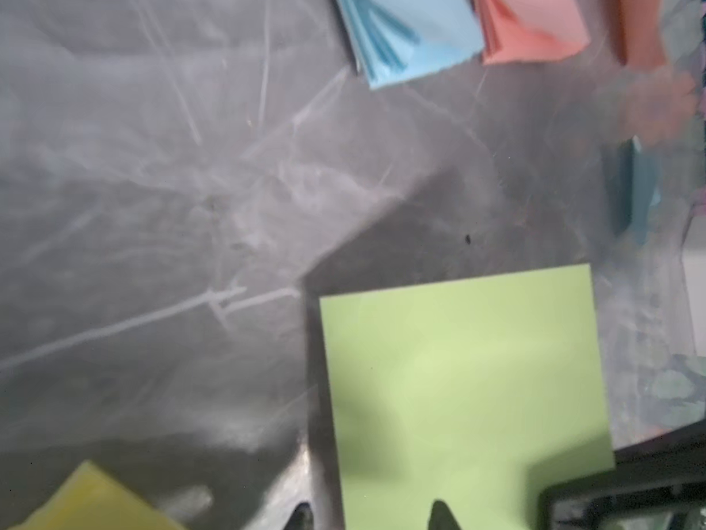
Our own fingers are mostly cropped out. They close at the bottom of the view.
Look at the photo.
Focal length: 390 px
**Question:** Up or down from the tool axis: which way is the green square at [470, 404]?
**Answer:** up

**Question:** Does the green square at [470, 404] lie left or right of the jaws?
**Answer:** right

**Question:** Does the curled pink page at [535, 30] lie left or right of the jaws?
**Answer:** right

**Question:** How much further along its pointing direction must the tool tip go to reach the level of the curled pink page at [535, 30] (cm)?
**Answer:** 13.3 centimeters

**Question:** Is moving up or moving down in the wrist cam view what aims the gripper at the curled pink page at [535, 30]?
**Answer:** up

